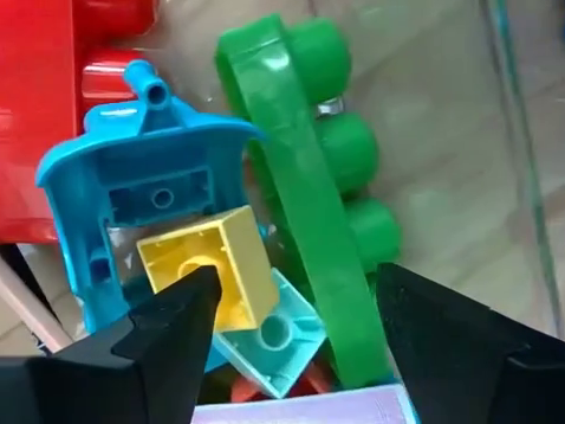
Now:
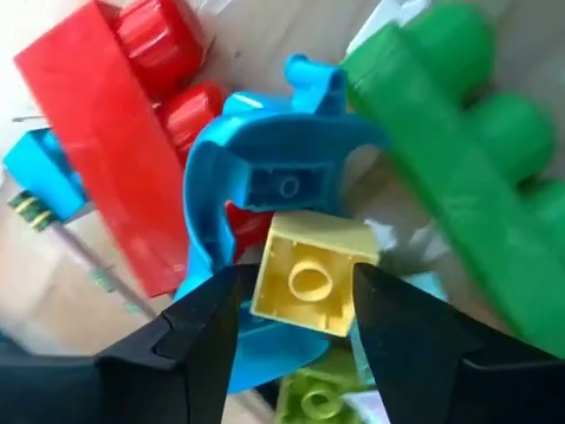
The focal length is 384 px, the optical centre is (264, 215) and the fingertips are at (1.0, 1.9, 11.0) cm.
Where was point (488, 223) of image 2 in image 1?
[322, 231]
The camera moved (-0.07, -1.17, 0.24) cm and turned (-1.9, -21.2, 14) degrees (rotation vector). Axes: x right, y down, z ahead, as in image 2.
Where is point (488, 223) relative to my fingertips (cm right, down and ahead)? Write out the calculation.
In image 1: (322, 231)
Lens distortion: small
Corrected for the turn = (322, 231) rotated by (1.9, 21.2, -14) degrees = (483, 184)
Shift in y = 184 − 223 = -39 px
Pixels from centre = 184 − 215 = -31 px
Depth = (focal length × move down − pixels from centre × move ahead) ÷ shift = (384 × (-1.17) − (-31) × 0.24) ÷ (-39) = (-449.28 − (-7.44)) ÷ (-39) = -441.84 ÷ (-39) = 11.3 cm
Right of the camera = (x − centre x) × depth ÷ focal length = (488 − 264) × 11.3 ÷ 384 = 6.6 cm
Down from the camera = (y − centre y) × depth ÷ focal length = (223 − 215) × 11.3 ÷ 384 = 0.2 cm
From the fingertips = (right, down, depth) − fingertips = (6.6, 0.2, 11.3) − (1.0, 1.9, 11.0) = (5.6, -1.7, 0.3) cm
Between the fingers? no
